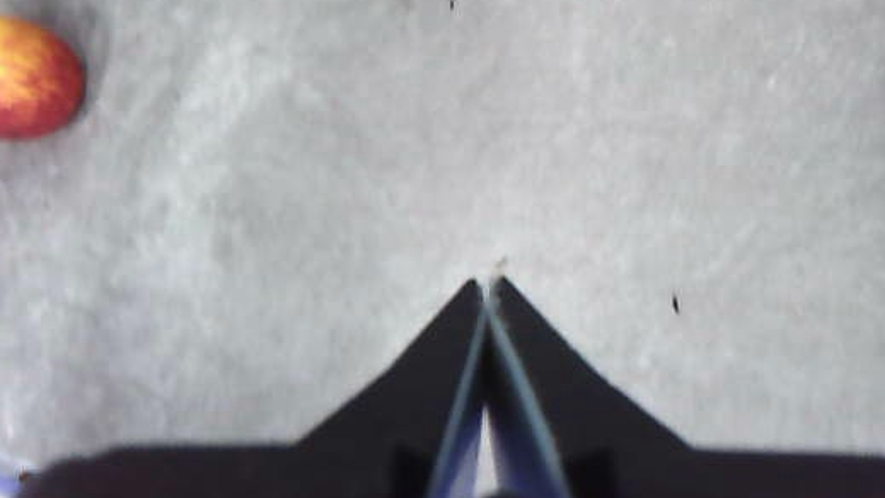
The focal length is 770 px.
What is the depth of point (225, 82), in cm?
41.2
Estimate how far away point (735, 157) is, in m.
0.279
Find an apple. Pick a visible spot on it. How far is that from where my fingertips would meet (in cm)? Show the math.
Where the fingertips would meet: pixel (490, 297), depth: about 13.4 cm
Apple: pixel (9, 77), depth: about 42.2 cm
Ahead = object depth - fingertip depth = 42.2 - 13.4 = 28.8 cm
Right of the fingertips: about -26.3 cm
Down from the fingertips: about -6.5 cm
Total distance = sqrt(ahead^2 + right^2 + down^2) = sqrt(28.8^2 + (-26.3)^2 + (-6.5)^2) = 39.5 cm
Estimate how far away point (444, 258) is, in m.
0.332
